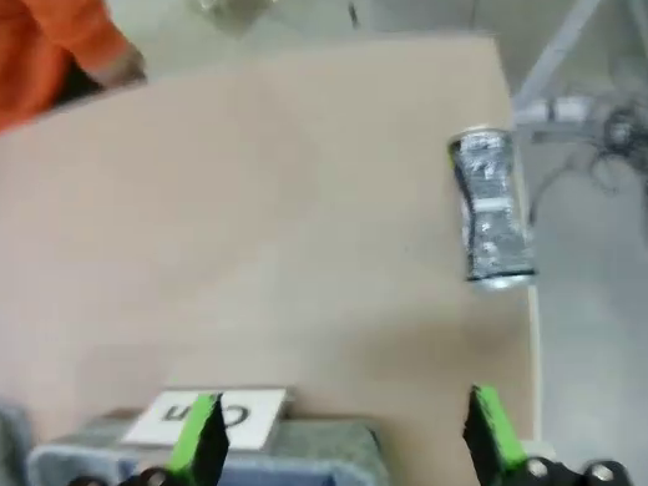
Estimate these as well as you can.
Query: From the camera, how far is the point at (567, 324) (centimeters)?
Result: Somewhere near 111.7 centimeters.
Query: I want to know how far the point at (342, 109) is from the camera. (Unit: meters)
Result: I'd say 0.361 meters.
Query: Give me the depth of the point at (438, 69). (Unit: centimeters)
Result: The point at (438, 69) sits about 35.3 centimeters away.
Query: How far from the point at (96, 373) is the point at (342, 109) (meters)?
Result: 0.326 meters or so.
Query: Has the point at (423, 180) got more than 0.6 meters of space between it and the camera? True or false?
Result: False
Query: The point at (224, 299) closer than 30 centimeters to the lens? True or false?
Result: False
